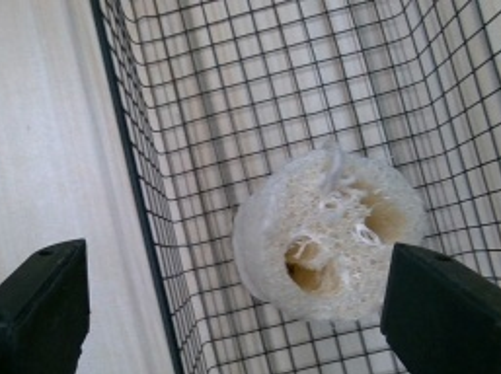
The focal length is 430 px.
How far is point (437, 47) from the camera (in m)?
0.224
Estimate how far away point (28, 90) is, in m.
0.244
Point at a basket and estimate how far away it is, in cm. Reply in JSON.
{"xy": [244, 78], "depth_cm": 23.2}
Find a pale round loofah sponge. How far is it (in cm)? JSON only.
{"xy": [330, 211], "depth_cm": 14.4}
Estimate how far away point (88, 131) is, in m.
0.240
